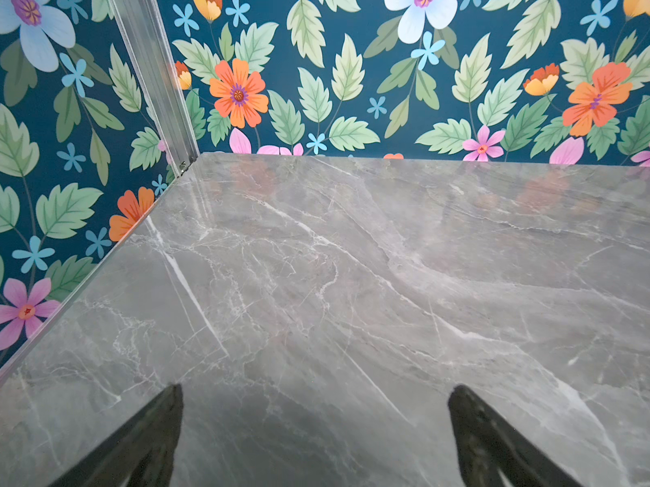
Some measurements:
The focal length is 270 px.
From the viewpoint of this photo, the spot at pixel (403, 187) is 0.365 m away.
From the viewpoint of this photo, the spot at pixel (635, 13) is 0.319 m away.
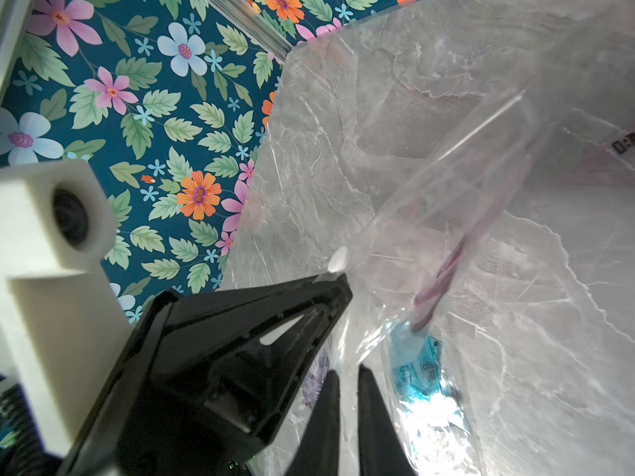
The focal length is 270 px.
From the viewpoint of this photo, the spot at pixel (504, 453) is 0.216 m away.
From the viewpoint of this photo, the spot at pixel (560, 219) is 0.215 m away.
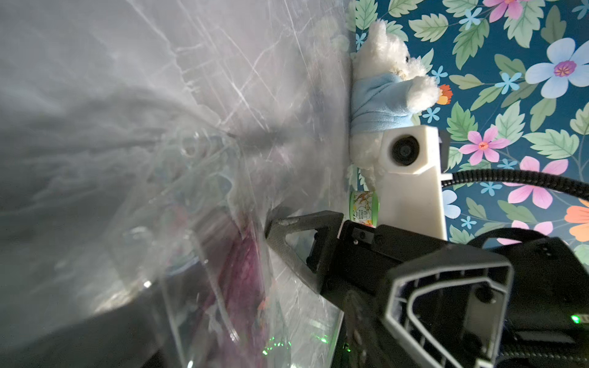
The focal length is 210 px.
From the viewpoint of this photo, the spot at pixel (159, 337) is 0.073 m away.
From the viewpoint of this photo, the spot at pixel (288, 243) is 0.150 m away.
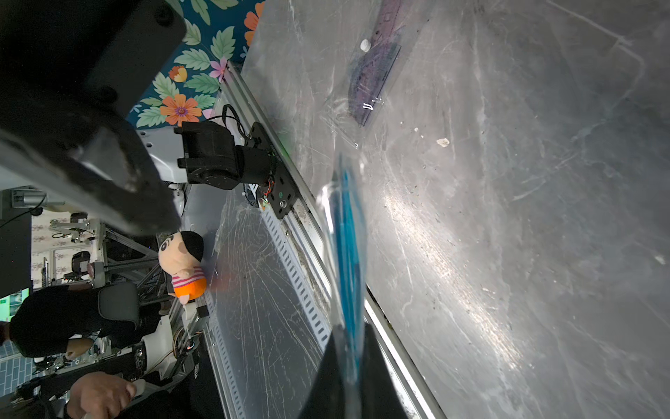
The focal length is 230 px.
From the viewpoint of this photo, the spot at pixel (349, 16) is 0.339 m away.
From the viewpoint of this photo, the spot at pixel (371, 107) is 0.313 m away.
